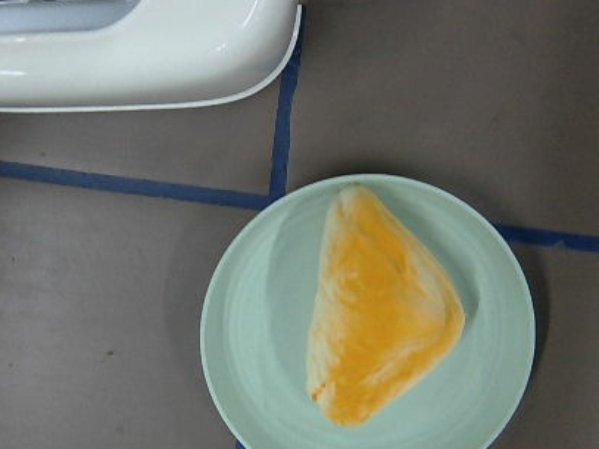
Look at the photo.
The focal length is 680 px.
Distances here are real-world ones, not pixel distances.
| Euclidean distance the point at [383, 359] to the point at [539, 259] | 5 in |
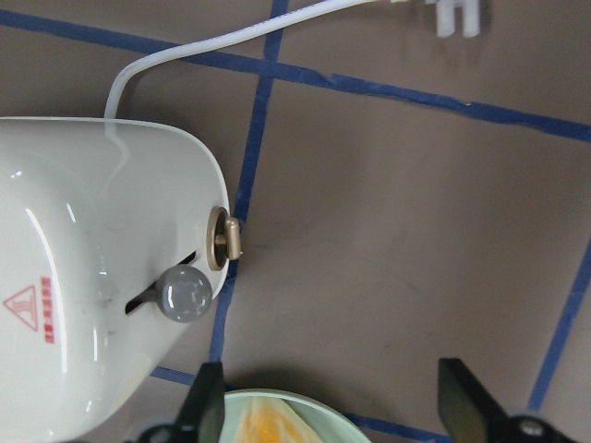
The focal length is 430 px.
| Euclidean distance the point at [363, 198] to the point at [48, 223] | 8 in |
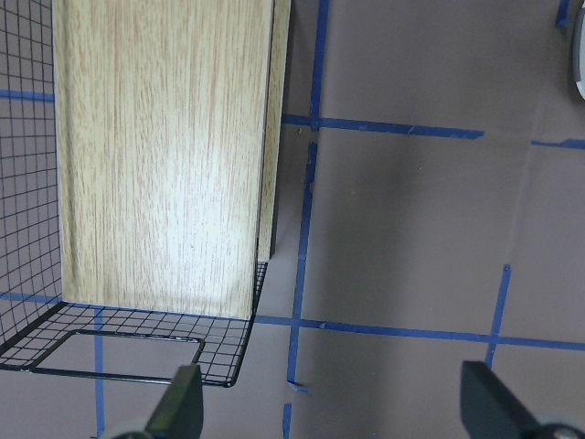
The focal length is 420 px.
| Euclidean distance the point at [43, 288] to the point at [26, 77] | 10 in |
